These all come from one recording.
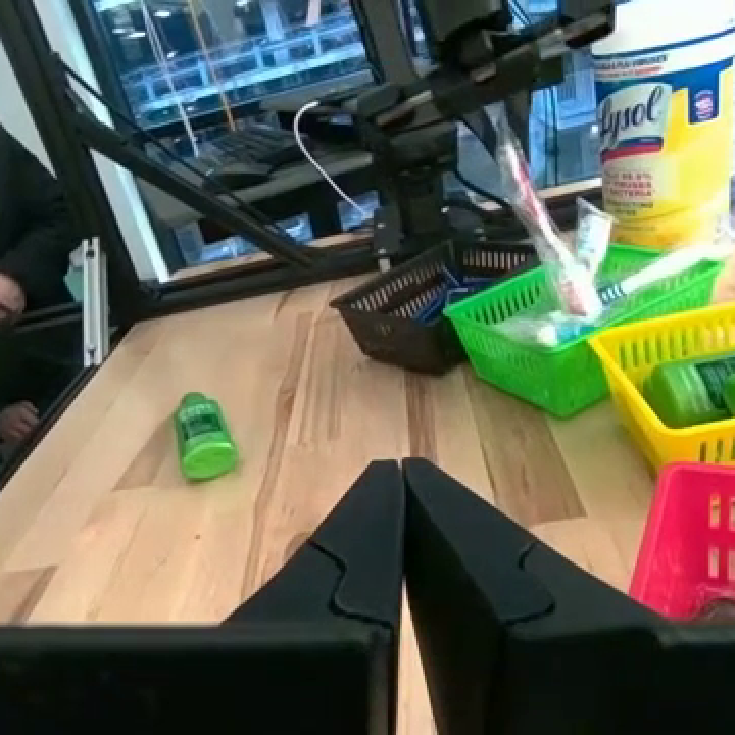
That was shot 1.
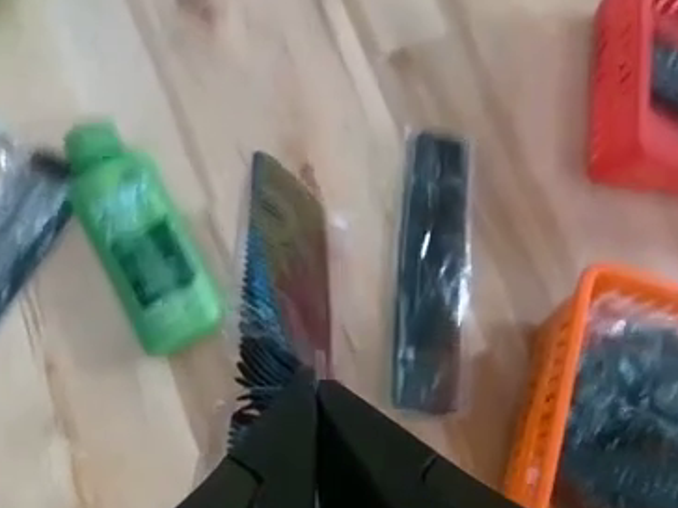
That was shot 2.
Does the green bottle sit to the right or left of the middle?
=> left
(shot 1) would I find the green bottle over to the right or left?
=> left
